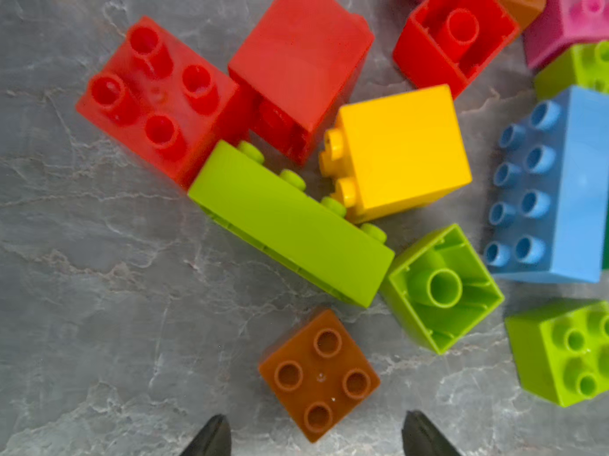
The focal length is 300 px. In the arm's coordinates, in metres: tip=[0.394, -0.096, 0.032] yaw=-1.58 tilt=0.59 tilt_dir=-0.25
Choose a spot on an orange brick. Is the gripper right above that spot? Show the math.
Orange brick: at (319, 375)
Spot straight below the gripper: (312, 430)
Offset right in the picture ≈ 0.002 m
Offset up in the picture ≈ 0.017 m
Picture right, in the arm's axes = (cos(yaw), sin(yaw)) = (cos(-1.58), sin(-1.58)) = (-0.009, -1.000)
Picture up, in the arm's axes = (-sin(yaw), cos(yaw)) = (1.000, -0.009)
Move = offset right × picture right + offset up × picture up = 0.002 × (-0.009, -1.000) + 0.017 × (1.000, -0.009) = (0.017, -0.002) m
New position = tip + move = (0.394, -0.096) + (0.017, -0.002) = (0.411, -0.098) m
Length of the move = √(0.017² + (-0.002)²) = 0.017 m
Lined up (within 0.02 m)? 0.017 < 0.02, so yes
